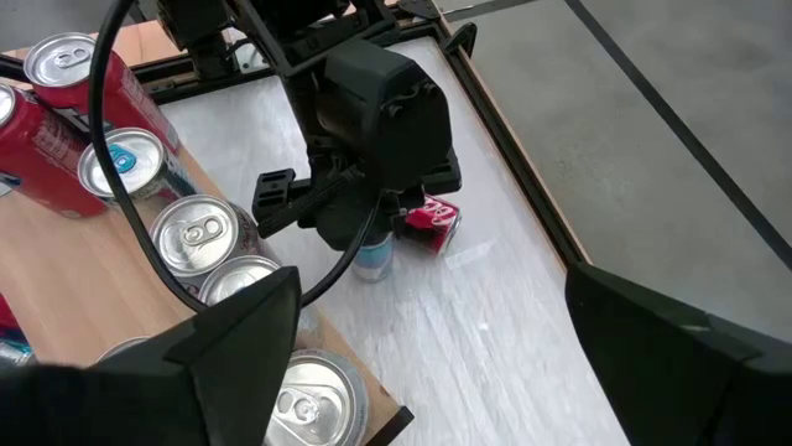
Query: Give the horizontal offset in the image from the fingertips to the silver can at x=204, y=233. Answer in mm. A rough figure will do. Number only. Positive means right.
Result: -128
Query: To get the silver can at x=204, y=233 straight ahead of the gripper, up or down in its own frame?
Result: down
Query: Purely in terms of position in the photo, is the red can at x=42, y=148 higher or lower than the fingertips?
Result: higher
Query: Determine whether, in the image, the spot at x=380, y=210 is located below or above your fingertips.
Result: above
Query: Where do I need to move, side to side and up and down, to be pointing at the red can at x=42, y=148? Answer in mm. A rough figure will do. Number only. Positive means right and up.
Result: [-277, +3]
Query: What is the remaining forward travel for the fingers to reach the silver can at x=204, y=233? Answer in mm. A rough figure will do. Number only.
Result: 131
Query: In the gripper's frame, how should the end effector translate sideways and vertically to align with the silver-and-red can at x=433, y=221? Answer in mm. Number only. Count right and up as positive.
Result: [+33, -110]
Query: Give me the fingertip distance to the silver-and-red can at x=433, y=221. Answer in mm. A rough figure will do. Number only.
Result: 370
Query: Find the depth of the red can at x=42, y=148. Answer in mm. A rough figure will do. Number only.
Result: 298
